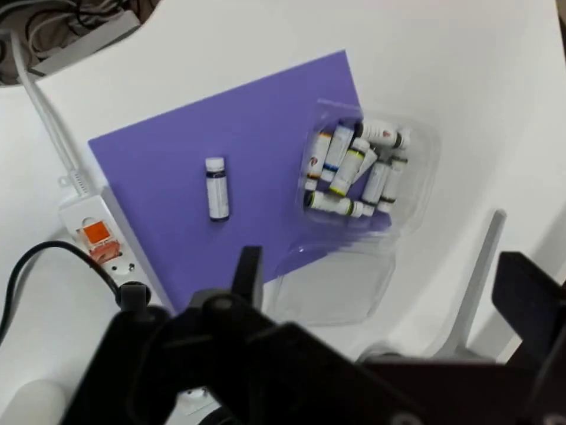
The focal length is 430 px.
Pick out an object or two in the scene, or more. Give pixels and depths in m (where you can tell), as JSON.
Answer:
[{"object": "clear container", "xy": [421, 168]}, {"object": "lid", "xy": [333, 290], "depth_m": 0.641}, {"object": "lone white bottle", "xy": [217, 189], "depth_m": 0.521}, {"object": "purple mat", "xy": [268, 118], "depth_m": 0.537}]

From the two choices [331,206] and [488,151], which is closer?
[331,206]

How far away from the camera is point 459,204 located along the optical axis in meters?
0.66

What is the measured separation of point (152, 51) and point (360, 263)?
0.40 metres

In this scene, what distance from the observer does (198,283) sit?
1.883ft

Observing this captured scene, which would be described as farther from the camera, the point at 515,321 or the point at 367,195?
the point at 367,195

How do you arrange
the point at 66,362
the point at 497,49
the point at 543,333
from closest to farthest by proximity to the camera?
the point at 543,333, the point at 66,362, the point at 497,49

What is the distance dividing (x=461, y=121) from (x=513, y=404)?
60.2 cm

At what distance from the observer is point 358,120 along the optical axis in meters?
0.56

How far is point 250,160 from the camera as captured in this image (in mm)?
546

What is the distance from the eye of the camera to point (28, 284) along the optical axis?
515mm

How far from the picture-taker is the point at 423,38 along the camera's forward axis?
22.22 inches

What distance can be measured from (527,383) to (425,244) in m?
0.60

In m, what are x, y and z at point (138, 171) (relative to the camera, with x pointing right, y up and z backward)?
(-0.168, 0.048, -0.513)

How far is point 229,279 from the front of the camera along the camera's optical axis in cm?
58.5

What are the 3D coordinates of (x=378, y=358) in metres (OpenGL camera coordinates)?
(0.157, -0.240, -0.705)

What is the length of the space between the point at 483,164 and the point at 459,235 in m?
0.12

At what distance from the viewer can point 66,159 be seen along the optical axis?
1.553ft
